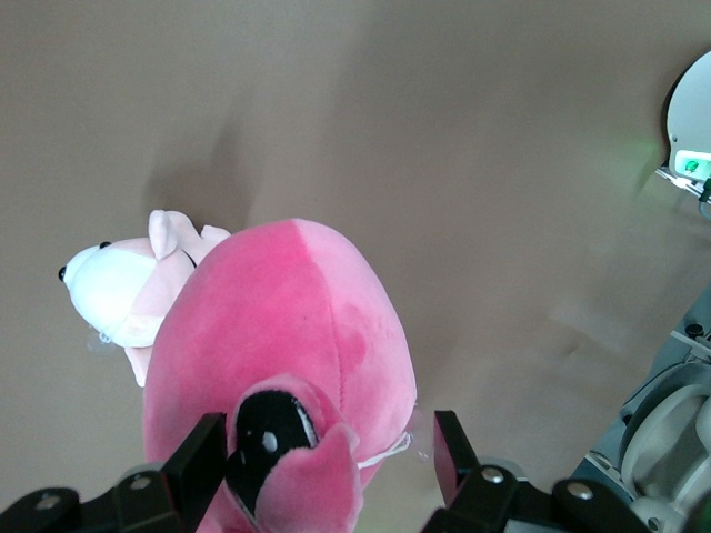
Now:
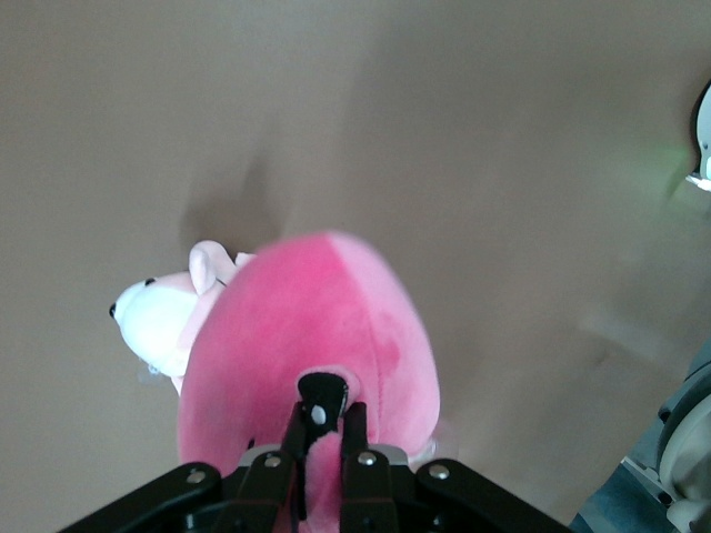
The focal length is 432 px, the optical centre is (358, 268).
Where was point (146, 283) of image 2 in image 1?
[100, 246]
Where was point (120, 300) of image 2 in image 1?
[71, 263]
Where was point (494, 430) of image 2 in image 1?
[463, 421]
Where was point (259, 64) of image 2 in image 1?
[233, 27]
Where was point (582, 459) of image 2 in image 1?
[549, 452]
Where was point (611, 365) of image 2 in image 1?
[579, 357]
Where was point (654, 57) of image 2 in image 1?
[629, 47]
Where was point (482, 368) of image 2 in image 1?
[453, 356]
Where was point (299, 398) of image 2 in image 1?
moved
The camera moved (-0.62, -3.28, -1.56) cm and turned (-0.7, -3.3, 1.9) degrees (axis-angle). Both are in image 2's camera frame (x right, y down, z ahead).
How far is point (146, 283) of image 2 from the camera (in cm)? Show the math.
Same point in image 1: (100, 246)
Lens distortion: small
With the camera's turn undone = (100, 246) rotated by (0.7, 3.3, -1.9) degrees = (132, 249)
Shift in y = 249 - 283 = -34 px
Pixels from centre = 249 - 268 = -19 px
Depth = (focal length · move down - pixels from centre · move ahead) / shift = (432 · (-3.28) - (-19) · (-1.56)) / (-34) = (-1416.96 - 29.64) / (-34) = -1446.6 / (-34) = 42.5 cm
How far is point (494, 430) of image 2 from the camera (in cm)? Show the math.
Same point in image 1: (463, 421)
Lens distortion: small
With the camera's turn undone = (463, 421) rotated by (0.7, 3.3, -1.9) degrees = (494, 413)
Shift in y = 413 - 430 = -17 px
Pixels from centre = 413 - 268 = 145 px
Depth = (focal length · move down - pixels from centre · move ahead) / shift = (432 · (-3.28) - 145 · (-1.56)) / (-17) = (-1416.96 - (-226.2)) / (-17) = -1190.76 / (-17) = 70.0 cm
